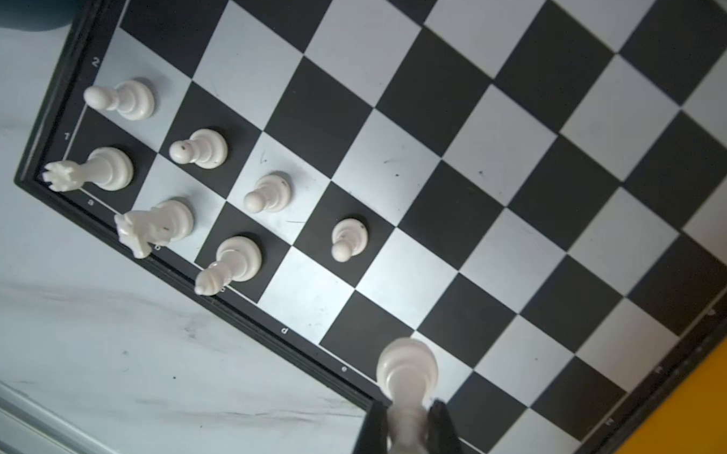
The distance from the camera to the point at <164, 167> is 17.7 centimetres.
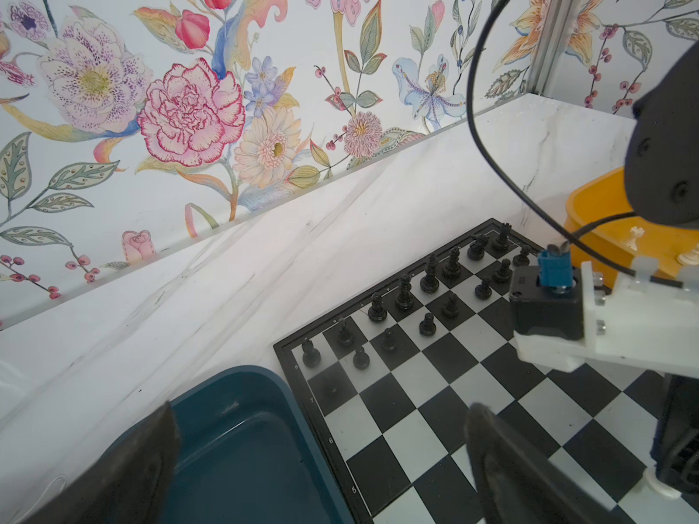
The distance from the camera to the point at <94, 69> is 32.9 centimetres.
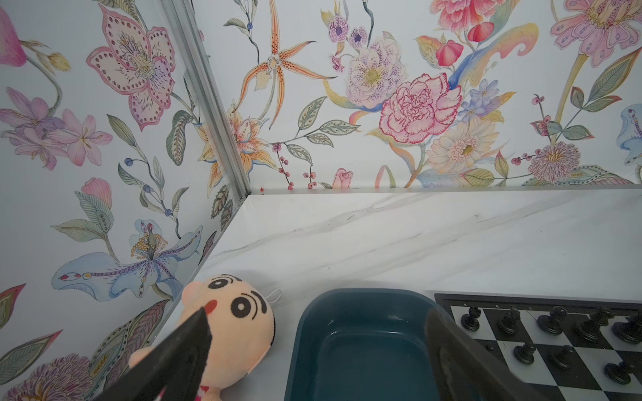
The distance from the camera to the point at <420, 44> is 41.4 centimetres.
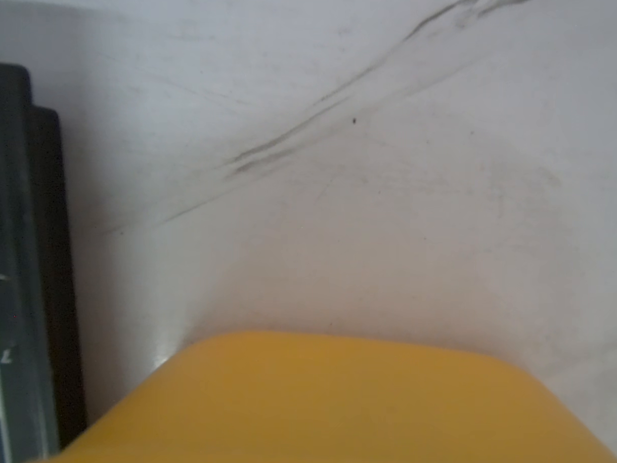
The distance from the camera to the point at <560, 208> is 9.6 centimetres.
